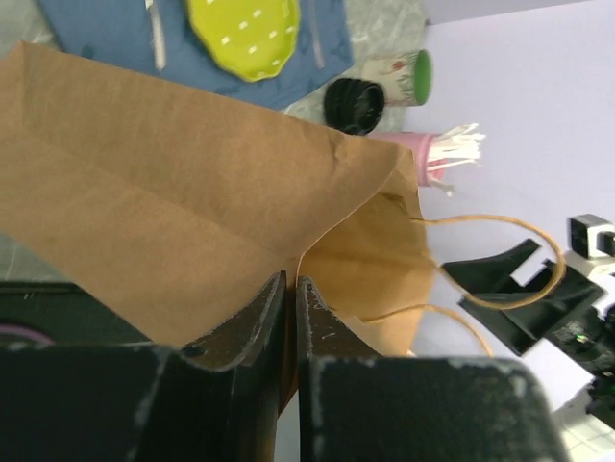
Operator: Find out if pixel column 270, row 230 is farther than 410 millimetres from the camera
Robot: Nope.
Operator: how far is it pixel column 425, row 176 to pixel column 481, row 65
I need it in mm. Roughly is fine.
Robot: 391 millimetres.
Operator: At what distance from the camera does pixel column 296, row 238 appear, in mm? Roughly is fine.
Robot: 163 millimetres.
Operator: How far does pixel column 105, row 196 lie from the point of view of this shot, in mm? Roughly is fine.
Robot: 212 millimetres.
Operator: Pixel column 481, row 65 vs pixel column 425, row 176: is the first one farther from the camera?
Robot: Yep.
